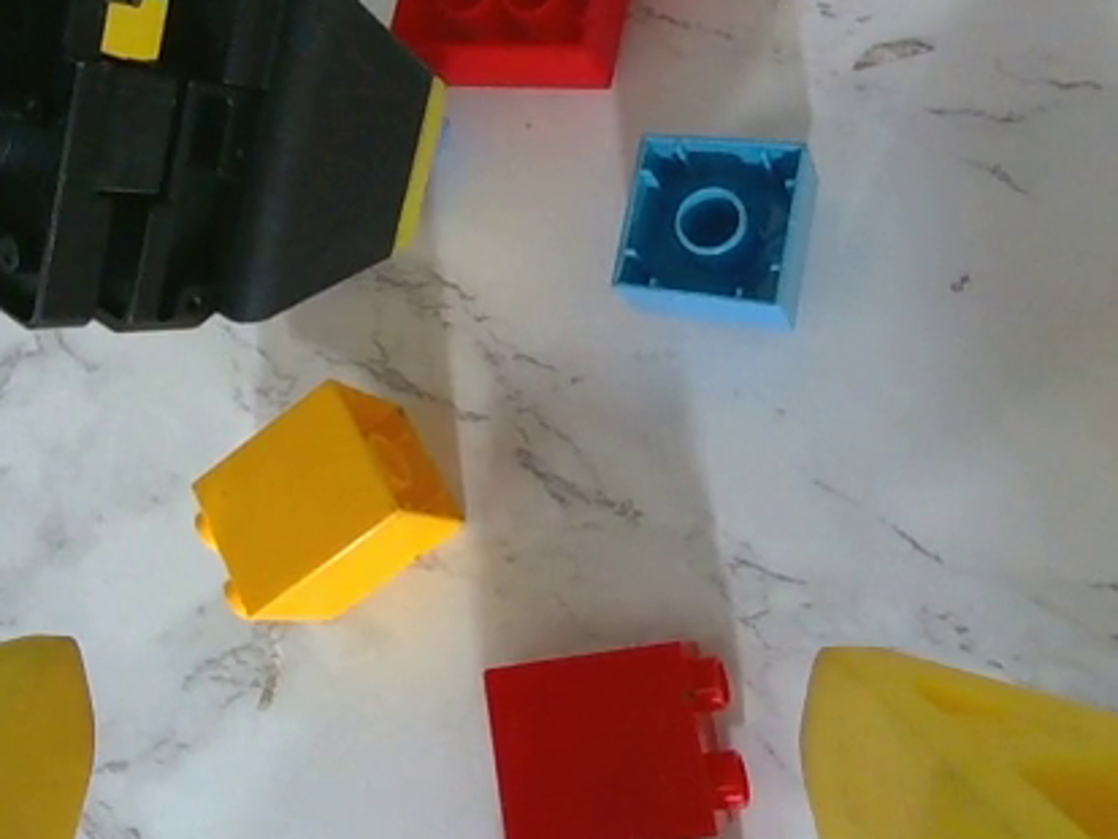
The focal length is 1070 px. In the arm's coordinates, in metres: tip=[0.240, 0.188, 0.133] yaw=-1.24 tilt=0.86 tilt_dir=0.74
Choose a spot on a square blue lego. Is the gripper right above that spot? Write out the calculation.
Square blue lego: pixel (721, 209)
Going straight down, the gripper lands at: (708, 682)
Offset right in the picture: about 0.011 m
Offset up in the picture: about 0.084 m
Picture right, in the arm's axes = (cos(yaw), sin(yaw)) = (cos(-1.24), sin(-1.24)) = (0.325, -0.946)
Picture up, in the arm's axes = (-sin(yaw), cos(yaw)) = (0.946, 0.325)
Move = offset right * picture right + offset up * picture up = 0.011 * (0.325, -0.946) + 0.084 * (0.946, 0.325) = (0.083, 0.017) m
New position = tip + move = (0.240, 0.188) + (0.083, 0.017) = (0.323, 0.205) m
Distance to move = sqrt(0.083^2 + 0.017^2) = 0.085 m
Lined up (within 0.02 m)? 0.085 >= 0.02, so no
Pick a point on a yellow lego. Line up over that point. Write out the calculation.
Yellow lego: pixel (337, 496)
Going straight down, the gripper lands at: (708, 682)
Offset right in the picture: about -0.064 m
Offset up in the picture: about 0.033 m
Picture right, in the arm's axes = (cos(yaw), sin(yaw)) = (cos(-1.24), sin(-1.24)) = (0.325, -0.946)
Picture up, in the arm's axes = (-sin(yaw), cos(yaw)) = (0.946, 0.325)
Move = offset right * picture right + offset up * picture up = -0.064 * (0.325, -0.946) + 0.033 * (0.946, 0.325) = (0.010, 0.071) m
New position = tip + move = (0.240, 0.188) + (0.010, 0.071) = (0.250, 0.259) m
Distance to move = sqrt(0.010^2 + 0.071^2) = 0.072 m
Lined up before the move (within 0.02 m)? 0.072 >= 0.02, so no
